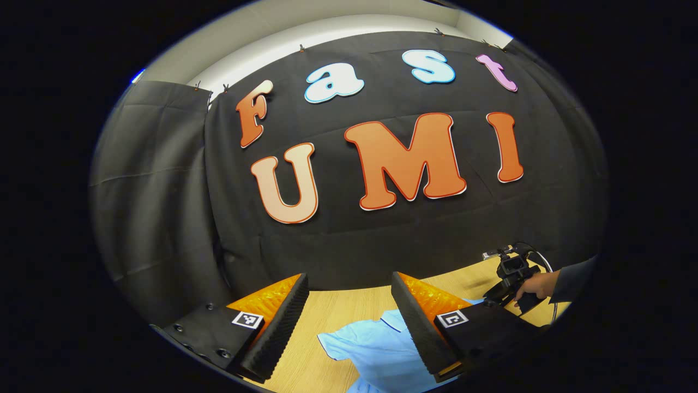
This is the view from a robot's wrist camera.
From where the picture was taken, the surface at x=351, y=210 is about 56.3 centimeters away.
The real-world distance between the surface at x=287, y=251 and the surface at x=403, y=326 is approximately 53.3 centimeters.
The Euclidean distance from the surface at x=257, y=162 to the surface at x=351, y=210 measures 42.2 centimeters.
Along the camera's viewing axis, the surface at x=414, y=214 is 53.4 centimeters out.
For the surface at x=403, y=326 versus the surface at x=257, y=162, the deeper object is the surface at x=257, y=162.
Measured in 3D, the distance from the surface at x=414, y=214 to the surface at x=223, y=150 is 85.8 centimeters.
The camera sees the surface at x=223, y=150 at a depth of 63.2 centimeters.
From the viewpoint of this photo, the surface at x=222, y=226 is 63.7 centimeters away.
